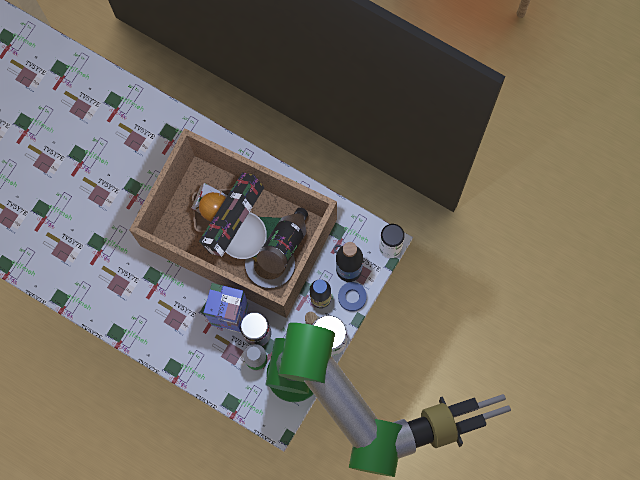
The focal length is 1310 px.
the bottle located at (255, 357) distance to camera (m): 2.87
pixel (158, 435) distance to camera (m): 3.84
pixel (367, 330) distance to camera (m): 3.89
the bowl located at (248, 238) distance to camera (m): 2.97
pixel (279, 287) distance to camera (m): 3.01
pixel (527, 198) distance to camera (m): 3.97
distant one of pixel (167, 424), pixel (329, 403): pixel (167, 424)
